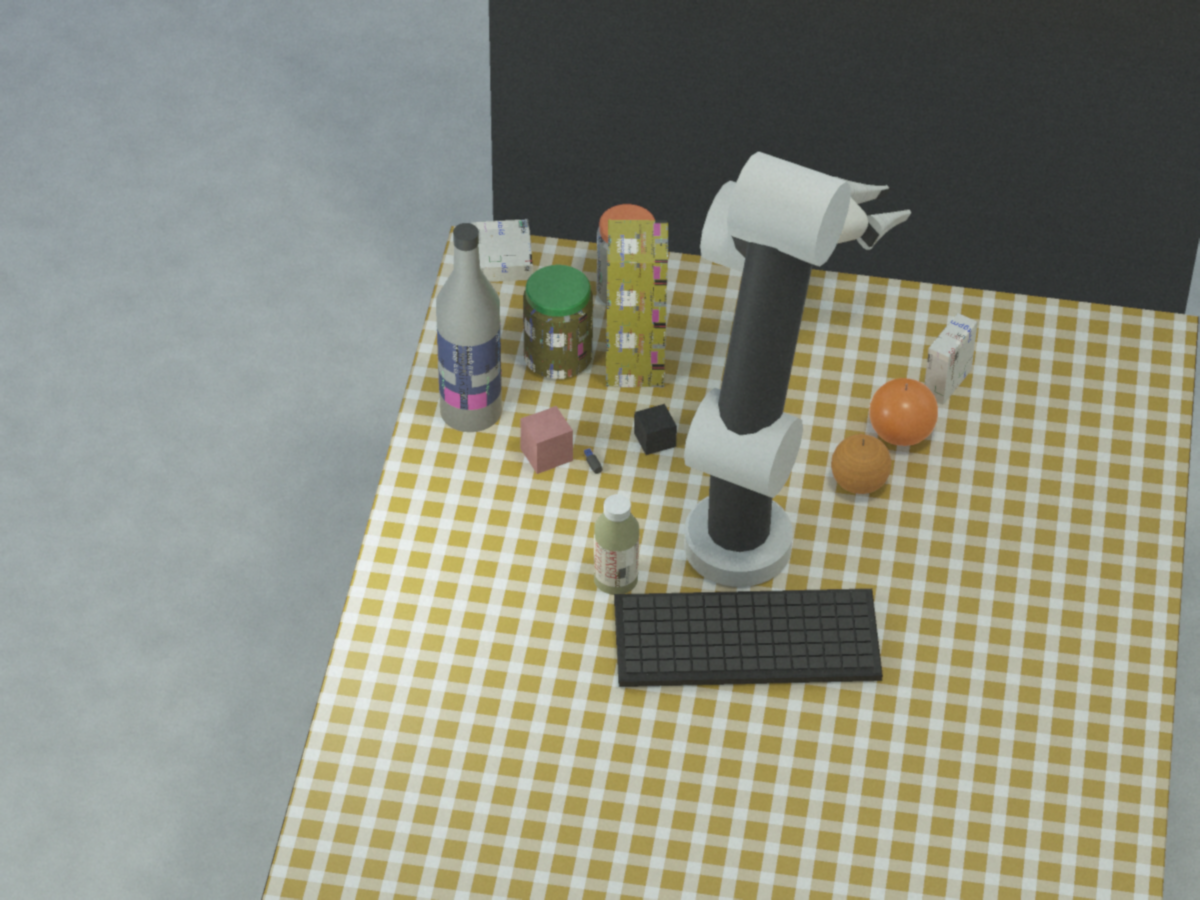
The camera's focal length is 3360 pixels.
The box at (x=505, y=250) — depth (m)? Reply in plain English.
Estimated at 4.27 metres.

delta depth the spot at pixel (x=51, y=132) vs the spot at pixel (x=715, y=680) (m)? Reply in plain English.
The spot at pixel (x=51, y=132) is farther by 1.60 metres.

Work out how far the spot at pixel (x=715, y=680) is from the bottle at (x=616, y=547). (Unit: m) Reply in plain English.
Looks like 0.19 metres.

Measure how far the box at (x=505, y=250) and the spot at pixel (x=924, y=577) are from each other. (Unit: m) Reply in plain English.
About 0.72 metres.

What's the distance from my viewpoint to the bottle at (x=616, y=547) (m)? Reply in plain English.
Looks like 3.86 metres.

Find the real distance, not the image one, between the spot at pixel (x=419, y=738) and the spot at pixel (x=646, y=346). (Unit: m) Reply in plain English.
Somewhere around 0.61 metres.

